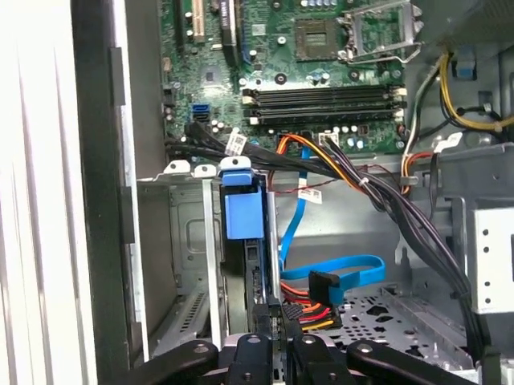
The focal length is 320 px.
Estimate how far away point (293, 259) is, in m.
0.348
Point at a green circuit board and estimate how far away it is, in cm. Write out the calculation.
Position in the image: (198, 75)
Edges: (163, 77), (402, 77)
Span in pixels = 402 - 163 = 239 px
True span ≈ 24.5 cm
Distance from the camera = focal length * true span / span in pixels = 320 * 24.5 / 239 = 32.8 cm
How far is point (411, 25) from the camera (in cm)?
29.9
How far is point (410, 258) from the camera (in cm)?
28.9
